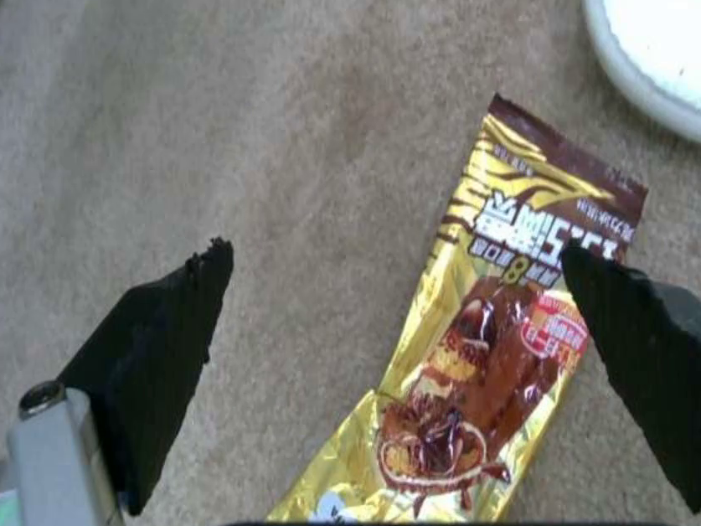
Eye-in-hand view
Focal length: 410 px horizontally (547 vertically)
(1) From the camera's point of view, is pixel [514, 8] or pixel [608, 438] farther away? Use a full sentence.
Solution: Of pixel [608, 438] and pixel [514, 8], the camera is farther from pixel [514, 8].
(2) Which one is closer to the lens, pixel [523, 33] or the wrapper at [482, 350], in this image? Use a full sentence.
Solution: Of the two, pixel [523, 33] and the wrapper at [482, 350], the one nearest the camera is the wrapper at [482, 350].
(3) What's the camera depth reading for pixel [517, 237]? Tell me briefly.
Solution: Pixel [517, 237] lies at roughly 7.0 inches from the camera.
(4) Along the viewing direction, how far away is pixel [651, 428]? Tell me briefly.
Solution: The picture puts pixel [651, 428] at a depth of 3.4 inches.
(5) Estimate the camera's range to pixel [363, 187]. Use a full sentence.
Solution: From the viewpoint of this photo, pixel [363, 187] is 9.2 inches away.
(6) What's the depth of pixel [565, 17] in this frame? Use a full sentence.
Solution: The estimated depth of pixel [565, 17] from the camera is 8.4 inches.
